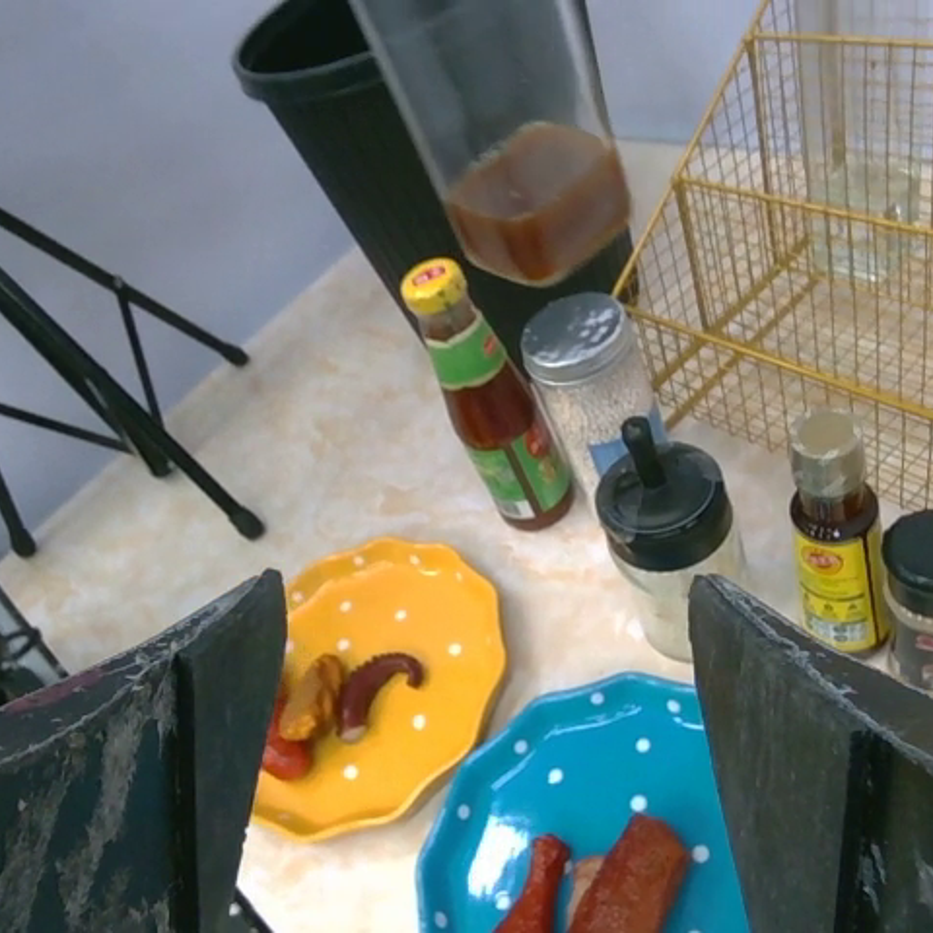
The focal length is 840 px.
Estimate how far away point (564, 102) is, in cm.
28.1
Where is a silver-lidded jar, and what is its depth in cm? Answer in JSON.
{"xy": [584, 358], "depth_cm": 41.7}
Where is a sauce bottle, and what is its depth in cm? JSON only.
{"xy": [498, 422], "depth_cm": 48.6}
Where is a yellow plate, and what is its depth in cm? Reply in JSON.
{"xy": [389, 597], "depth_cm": 54.7}
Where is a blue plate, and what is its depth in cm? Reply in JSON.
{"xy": [595, 757], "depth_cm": 42.7}
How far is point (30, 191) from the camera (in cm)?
71.6
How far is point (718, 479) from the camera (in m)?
0.39
